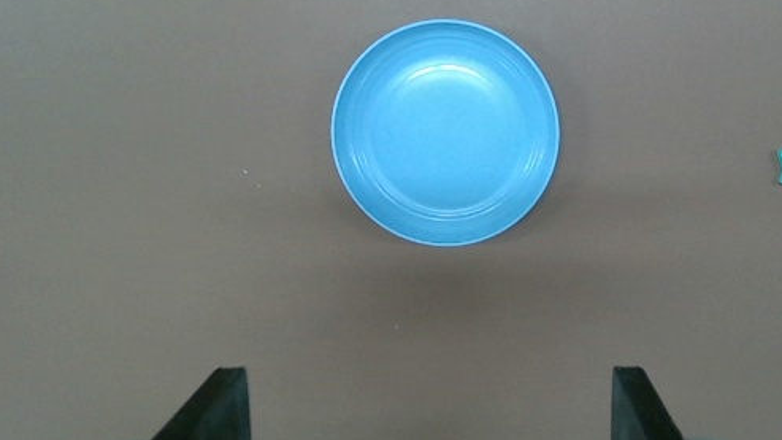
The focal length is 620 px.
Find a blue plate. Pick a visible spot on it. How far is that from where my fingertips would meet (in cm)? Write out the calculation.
Where the fingertips would meet: at (432, 381), depth ≈ 16.4 cm
Blue plate: at (443, 113), depth ≈ 54.6 cm
Ahead = object depth − fingertip depth = 54.6 − 16.4 = 38.2 cm
Right of the fingertips ≈ -1.4 cm
Down from the fingertips ≈ -9.3 cm
Straight-line distance = √(ahead² + right² + down²) = √(38.2² + (-1.4)² + (-9.3)²) = 39.3 cm
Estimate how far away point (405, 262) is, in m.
0.57
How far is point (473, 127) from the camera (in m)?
0.55
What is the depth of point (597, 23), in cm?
53.8
